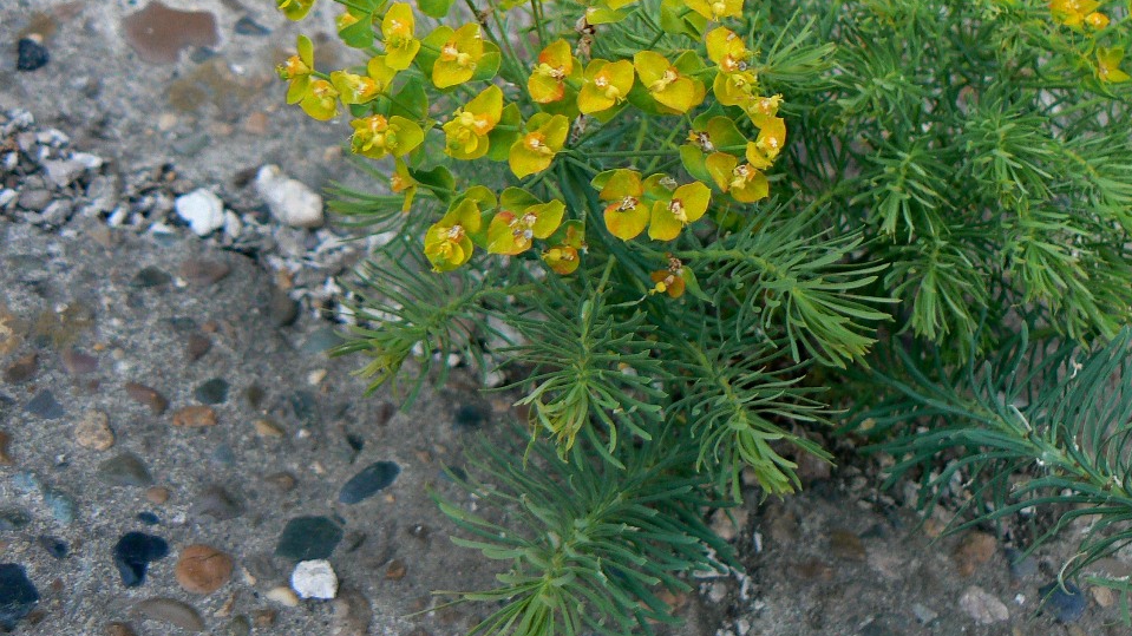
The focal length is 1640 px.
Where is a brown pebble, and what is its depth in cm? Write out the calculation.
Pixel: (168, 32)
Opposite edges: (123, 34), (215, 28)
Size in pixels = √((215 − 123)² + (34 − 28)²) = 92 px
Physical size ≈ 2.6 cm
Distance = focal length × physical size ÷ size in pixels = 1640 × 2.6 ÷ 92 = 46.3 cm
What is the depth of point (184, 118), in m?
0.45
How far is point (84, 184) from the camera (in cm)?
42.8
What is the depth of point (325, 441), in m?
0.41
